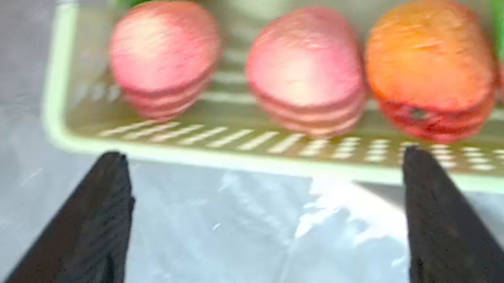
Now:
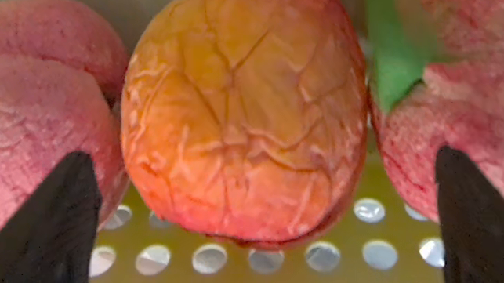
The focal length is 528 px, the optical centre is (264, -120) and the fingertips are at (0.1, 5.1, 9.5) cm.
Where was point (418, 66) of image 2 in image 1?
out of view
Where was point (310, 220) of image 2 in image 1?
[466, 104]
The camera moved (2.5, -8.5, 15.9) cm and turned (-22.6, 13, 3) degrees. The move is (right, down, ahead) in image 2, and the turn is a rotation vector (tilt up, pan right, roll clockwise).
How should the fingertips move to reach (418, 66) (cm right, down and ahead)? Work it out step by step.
Same point in image 1: out of view, so can't triangulate
Estimated depth ~ 12.1 cm
Right of the camera ~ 3.6 cm
Down from the camera ~ 4.0 cm
Offset = (right, down, depth) - fingertips = (3.6, 4.0, 12.1) - (0.1, 5.1, 9.5) = (3.5, -1.1, 2.6) cm
If I closed now, would that point be between the fingertips? no
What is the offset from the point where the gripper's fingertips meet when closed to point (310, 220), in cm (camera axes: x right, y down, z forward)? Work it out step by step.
Same point in image 1: (466, 104)
Lens distortion: small
Corrected for the turn = (466, 104) rotated by (22.6, -13, -3) degrees = (331, -129)
Parallax in y = -129 - 220 = -349 px
Pixels from centre = -129 - (-120) = -9 px
Depth = (focal length * move down - pixels from centre * move ahead) / parallax = (528 * (-8.5) - (-9) * 15.9) / (-349) = (-4488 - (-143.1)) / (-349) = -4344.9 / (-349) = 12.4 cm
Right of the camera ~ 1.1 cm
Down from the camera ~ 7.4 cm
Offset = (right, down, depth) - fingertips = (1.1, 7.4, 12.4) - (0.1, 5.1, 9.5) = (1.0, 2.3, 2.9) cm
If I closed now, would that point be between the fingertips? no
